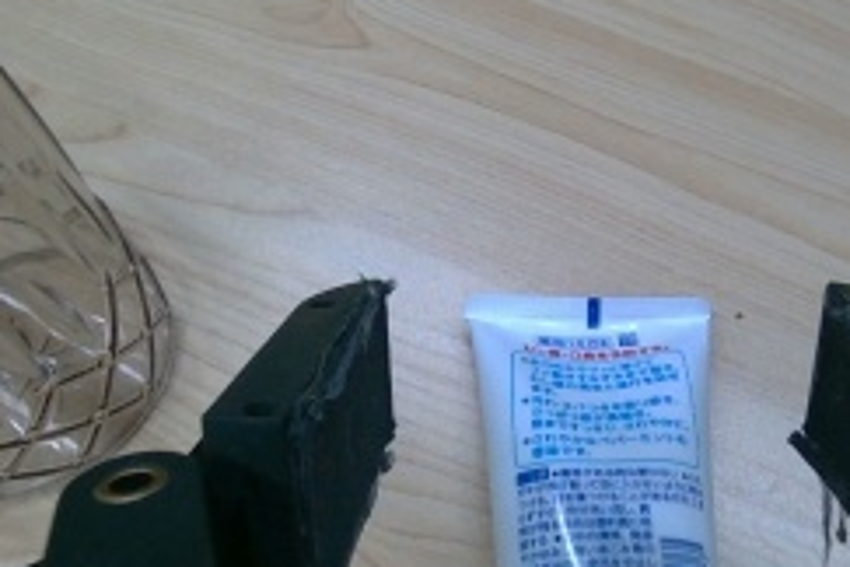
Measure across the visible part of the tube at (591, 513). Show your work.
True size ≈ 4.5 cm
Edges: (496, 517), (713, 508)
Apparent size = √((713 - 496)² + (517 - 508)²) = 217 px
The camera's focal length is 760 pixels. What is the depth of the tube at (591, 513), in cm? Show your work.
Depth = focal length · true size / apparent size = 760 · 4.5 / 217 = 15.8 cm
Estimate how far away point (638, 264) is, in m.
0.21
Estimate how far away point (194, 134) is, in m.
0.22
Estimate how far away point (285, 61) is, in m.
0.24
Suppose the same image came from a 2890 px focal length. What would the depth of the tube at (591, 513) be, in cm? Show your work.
Depth = focal length · true size / apparent size = 2890 · 4.5 / 217 = 59.9 cm
